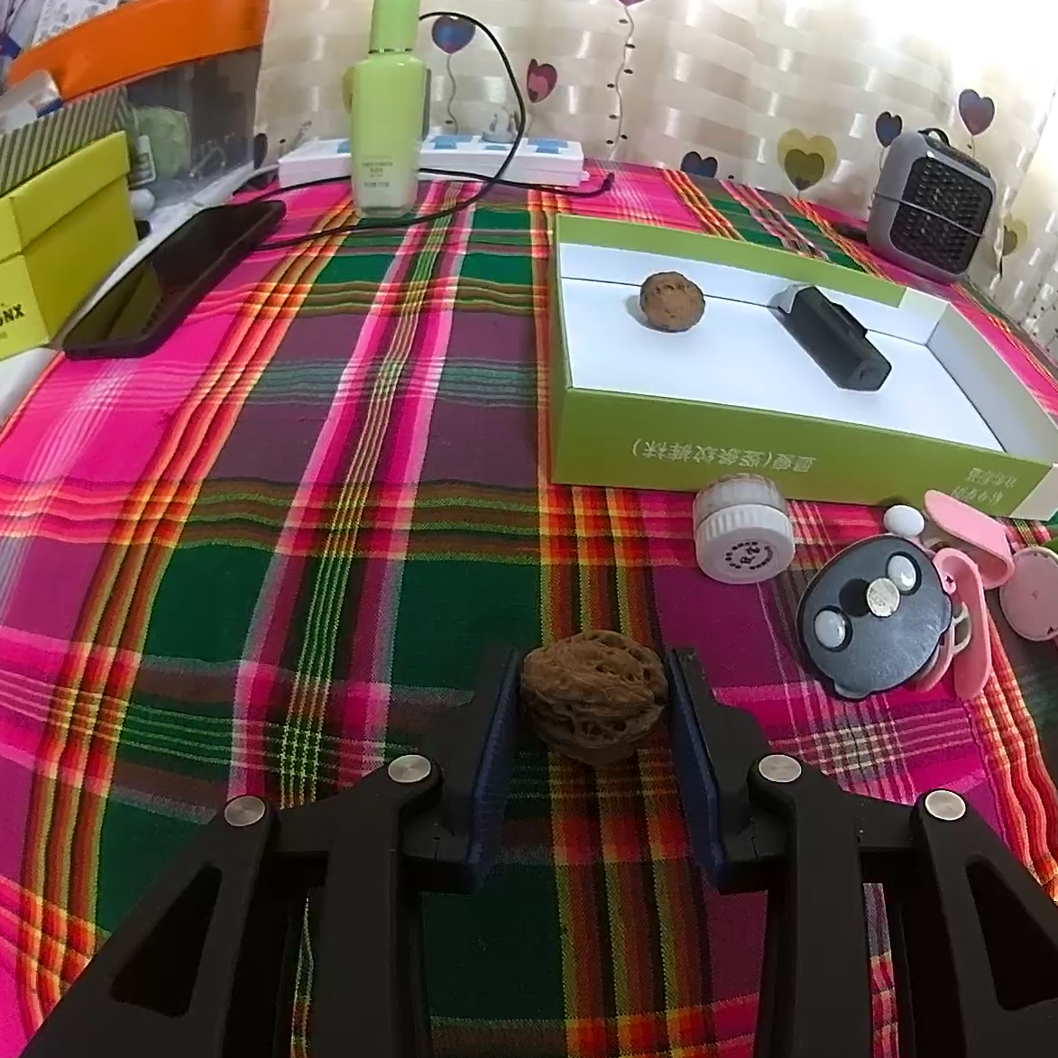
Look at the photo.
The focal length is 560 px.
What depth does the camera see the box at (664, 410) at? 14.7 cm from the camera.
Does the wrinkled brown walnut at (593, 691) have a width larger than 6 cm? no
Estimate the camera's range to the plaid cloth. The plaid cloth sits about 13.1 cm away.
